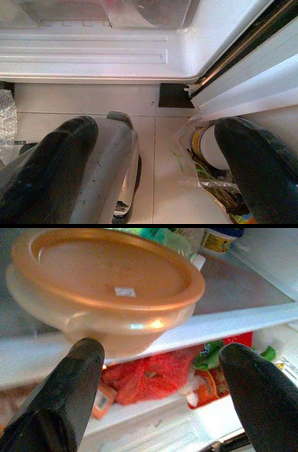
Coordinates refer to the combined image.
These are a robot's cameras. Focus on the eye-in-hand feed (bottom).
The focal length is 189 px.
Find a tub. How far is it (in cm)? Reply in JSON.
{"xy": [107, 289], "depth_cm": 11.3}
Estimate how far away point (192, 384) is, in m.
0.351
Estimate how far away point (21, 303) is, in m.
0.097
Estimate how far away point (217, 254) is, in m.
0.404
